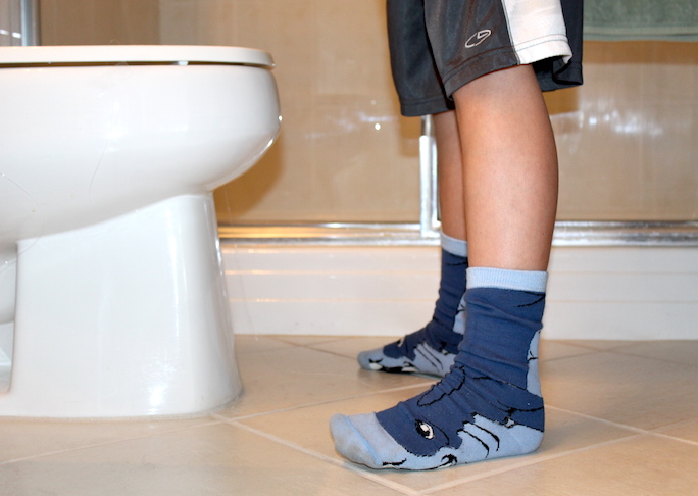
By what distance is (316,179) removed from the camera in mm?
1981

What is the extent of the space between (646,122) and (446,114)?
3.87 ft

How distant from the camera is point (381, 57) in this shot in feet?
6.68

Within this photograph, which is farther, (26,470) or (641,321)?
(641,321)

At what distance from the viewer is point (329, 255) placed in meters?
1.27

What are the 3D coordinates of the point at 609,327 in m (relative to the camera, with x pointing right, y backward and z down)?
(0.43, -1.21, 0.13)

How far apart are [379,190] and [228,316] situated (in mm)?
1138

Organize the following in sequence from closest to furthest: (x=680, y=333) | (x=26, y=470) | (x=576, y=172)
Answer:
(x=26, y=470), (x=680, y=333), (x=576, y=172)

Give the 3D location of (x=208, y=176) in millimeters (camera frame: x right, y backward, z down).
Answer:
(-152, -794, -78)

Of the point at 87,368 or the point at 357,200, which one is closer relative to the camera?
the point at 87,368

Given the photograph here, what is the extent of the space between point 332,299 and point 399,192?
75 cm

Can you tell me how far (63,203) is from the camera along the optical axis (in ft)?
2.51

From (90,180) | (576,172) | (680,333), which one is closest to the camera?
(90,180)

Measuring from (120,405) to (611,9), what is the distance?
3.35ft

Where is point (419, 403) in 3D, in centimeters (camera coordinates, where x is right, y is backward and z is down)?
(6, -66, 14)

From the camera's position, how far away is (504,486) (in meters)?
0.59

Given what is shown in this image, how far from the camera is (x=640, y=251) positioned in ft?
4.03

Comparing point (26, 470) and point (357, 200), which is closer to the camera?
point (26, 470)

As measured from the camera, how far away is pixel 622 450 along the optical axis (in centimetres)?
67

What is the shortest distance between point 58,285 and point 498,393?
0.48 metres

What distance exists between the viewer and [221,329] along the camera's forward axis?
0.85m

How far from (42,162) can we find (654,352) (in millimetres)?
895

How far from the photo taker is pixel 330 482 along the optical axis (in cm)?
61
